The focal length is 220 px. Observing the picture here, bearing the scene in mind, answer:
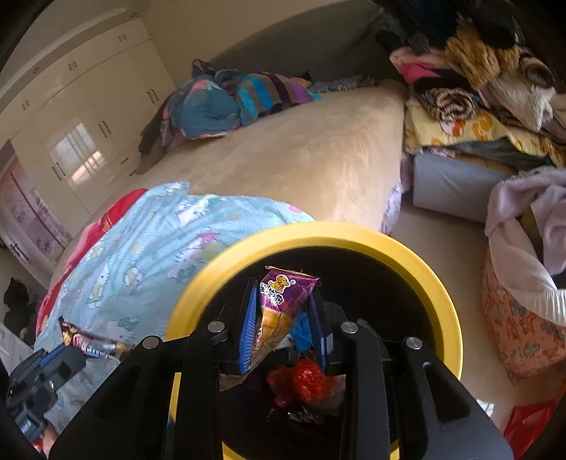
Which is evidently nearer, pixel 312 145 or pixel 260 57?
pixel 312 145

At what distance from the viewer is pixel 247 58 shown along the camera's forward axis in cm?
132.8

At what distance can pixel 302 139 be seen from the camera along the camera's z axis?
1.875ft

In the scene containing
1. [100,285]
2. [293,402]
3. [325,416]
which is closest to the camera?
[325,416]

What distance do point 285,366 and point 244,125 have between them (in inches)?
40.54

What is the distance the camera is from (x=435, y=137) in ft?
1.797

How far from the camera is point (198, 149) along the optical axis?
1.028 metres

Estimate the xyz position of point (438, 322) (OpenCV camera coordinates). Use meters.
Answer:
(0.137, 0.079, 0.141)

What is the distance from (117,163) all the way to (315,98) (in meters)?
2.568

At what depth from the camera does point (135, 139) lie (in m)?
2.188

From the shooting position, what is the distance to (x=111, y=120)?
1842 mm

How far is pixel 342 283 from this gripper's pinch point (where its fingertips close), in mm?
129

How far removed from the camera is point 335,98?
83.3 centimetres

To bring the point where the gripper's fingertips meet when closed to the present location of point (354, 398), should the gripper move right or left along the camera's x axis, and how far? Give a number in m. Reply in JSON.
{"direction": "right", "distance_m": 0.018}

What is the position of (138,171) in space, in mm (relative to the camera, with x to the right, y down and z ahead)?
(-1186, -498, 1461)

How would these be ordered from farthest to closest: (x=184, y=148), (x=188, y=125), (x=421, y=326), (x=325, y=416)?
(x=184, y=148) → (x=188, y=125) → (x=325, y=416) → (x=421, y=326)

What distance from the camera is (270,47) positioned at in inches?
46.05

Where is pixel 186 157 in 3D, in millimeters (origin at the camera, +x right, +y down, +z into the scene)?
(-502, -391, 1018)

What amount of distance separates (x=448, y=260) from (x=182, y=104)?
1.511m

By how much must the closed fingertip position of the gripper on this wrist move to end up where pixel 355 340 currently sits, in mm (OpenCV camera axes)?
(26, 3, -60)

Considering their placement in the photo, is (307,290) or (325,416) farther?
(325,416)

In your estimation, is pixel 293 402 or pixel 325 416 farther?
pixel 293 402

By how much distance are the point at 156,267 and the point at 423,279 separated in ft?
1.346

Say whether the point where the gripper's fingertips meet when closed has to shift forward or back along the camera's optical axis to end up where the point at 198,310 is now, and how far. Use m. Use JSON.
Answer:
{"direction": "forward", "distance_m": 0.070}

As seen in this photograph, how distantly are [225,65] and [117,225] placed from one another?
172.5 centimetres

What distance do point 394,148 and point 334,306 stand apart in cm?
69.2

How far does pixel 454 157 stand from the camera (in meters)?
0.556
